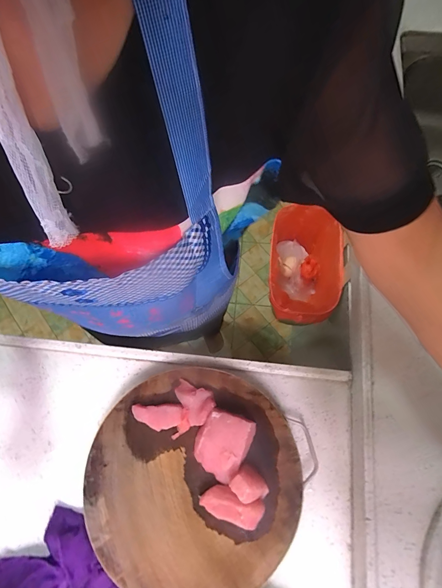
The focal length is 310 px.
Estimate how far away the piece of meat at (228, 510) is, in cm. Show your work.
Edge pixels: (201, 495), (261, 519)
Physical size ≈ 9.1 cm
Apparent size = √((261 - 201)² + (519 - 495)²) = 65 px
Distance from the camera = focal length × physical size / apparent size = 310 × 9.1 / 65 = 43.4 cm
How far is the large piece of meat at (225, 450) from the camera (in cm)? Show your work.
Edge pixels: (251, 421), (220, 483)
Physical size ≈ 10.2 cm
Apparent size = √((251 - 220)² + (483 - 421)²) = 69 px
Distance from the camera = focal length × physical size / apparent size = 310 × 10.2 / 69 = 45.8 cm
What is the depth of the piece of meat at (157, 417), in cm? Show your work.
Edge pixels: (132, 413), (183, 414)
Physical size ≈ 8.0 cm
Apparent size = √((183 - 132)² + (414 - 413)²) = 51 px
Distance from the camera = focal length × physical size / apparent size = 310 × 8.0 / 51 = 48.6 cm
